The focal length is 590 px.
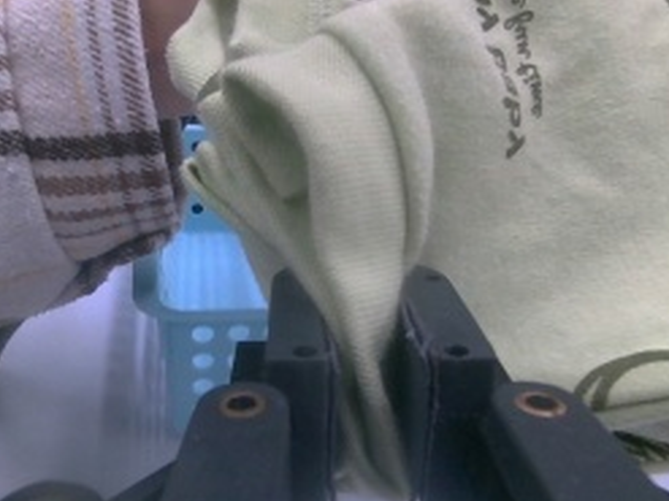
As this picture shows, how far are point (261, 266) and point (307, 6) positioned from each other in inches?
2.15

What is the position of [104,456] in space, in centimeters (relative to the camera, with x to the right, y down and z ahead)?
(-11.0, 9.8, 27.1)

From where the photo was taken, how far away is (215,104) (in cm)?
9.9

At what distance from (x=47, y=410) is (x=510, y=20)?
0.278m

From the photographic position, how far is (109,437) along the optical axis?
280mm

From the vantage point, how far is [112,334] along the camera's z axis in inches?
13.52

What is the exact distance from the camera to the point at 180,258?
418 mm

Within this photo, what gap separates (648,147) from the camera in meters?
0.128

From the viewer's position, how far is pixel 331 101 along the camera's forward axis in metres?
0.094

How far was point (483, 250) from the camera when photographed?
12.1cm

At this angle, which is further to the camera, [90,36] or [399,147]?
[90,36]

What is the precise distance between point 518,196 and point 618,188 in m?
0.022

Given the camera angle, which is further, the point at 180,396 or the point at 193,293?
the point at 193,293

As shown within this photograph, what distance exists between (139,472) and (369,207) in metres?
0.225

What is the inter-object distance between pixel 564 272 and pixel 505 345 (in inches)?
0.79

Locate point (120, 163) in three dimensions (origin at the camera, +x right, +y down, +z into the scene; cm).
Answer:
(-6.9, -2.8, 18.6)

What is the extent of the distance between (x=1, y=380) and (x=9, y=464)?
0.060 m

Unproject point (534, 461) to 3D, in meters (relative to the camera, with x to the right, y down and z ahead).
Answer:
(0.021, 0.022, 0.061)

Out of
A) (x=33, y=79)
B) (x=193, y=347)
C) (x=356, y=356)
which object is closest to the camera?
(x=356, y=356)

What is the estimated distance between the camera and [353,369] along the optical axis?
0.092 metres

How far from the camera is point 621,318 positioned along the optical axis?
11.2cm

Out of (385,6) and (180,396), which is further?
(180,396)

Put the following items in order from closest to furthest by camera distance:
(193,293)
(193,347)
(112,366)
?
(193,347) → (112,366) → (193,293)
